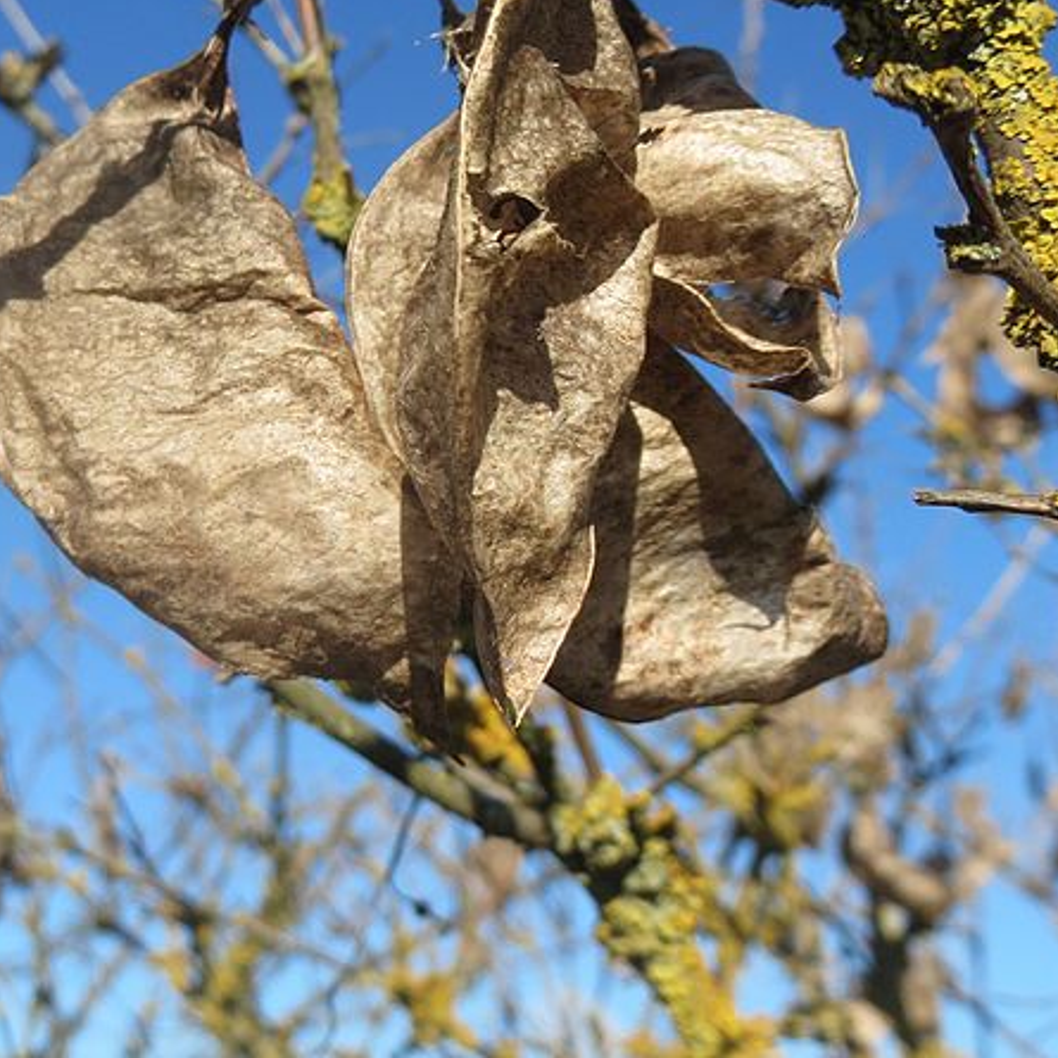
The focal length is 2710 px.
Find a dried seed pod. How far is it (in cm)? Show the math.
Location: (189, 395)
Edges: (55, 148), (374, 690)
Size in the image = √((374 - 55)² + (690 - 148)²) = 629 px
Physical size ≈ 4.8 cm
Depth = focal length × physical size / size in the image = 2710 × 4.8 / 629 = 20.7 cm
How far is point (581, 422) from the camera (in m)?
0.193
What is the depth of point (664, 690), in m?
0.211
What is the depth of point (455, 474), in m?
0.189
